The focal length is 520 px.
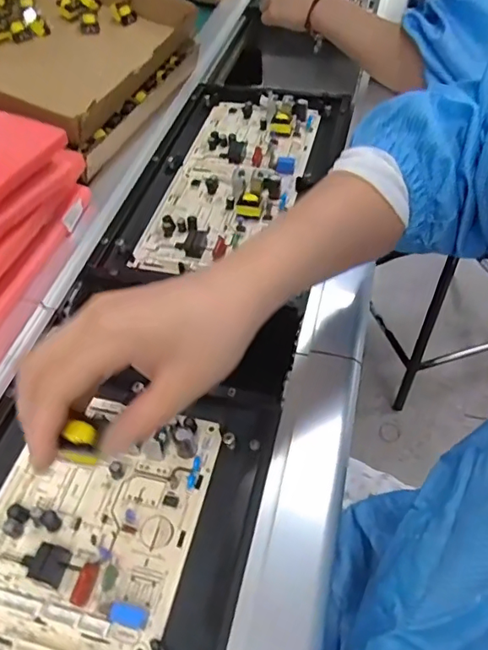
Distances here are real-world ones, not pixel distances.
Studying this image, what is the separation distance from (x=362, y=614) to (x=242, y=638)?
0.879 feet

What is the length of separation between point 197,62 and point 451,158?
45.3 centimetres

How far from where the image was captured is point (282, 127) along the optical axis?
57.1 centimetres

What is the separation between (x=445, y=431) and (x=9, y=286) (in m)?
0.978

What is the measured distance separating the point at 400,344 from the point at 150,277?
33.51 inches

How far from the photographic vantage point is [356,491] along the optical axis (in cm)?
54.2

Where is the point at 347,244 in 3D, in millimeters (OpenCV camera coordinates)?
(61, -47, 306)

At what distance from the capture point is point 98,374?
0.778 ft

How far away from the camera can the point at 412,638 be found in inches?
10.50

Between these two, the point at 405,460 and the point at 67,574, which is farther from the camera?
the point at 405,460

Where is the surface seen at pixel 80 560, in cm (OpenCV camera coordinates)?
(-9.7, 14.0, 30.8)

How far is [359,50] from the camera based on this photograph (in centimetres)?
61.6

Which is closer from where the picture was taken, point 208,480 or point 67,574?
point 67,574

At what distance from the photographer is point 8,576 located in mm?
304

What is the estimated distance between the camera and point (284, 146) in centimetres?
57.1

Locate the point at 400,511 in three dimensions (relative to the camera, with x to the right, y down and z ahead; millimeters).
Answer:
(151, 181, 504)

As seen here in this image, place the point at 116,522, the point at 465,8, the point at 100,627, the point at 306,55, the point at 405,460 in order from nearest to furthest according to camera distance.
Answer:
the point at 100,627
the point at 116,522
the point at 465,8
the point at 306,55
the point at 405,460

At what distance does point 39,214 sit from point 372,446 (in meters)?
0.895

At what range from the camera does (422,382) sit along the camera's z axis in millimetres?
1211

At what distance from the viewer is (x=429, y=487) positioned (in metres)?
0.334

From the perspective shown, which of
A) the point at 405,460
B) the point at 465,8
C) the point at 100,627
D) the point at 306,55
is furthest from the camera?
the point at 405,460

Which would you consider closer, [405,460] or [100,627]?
[100,627]

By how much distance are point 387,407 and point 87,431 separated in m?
1.008
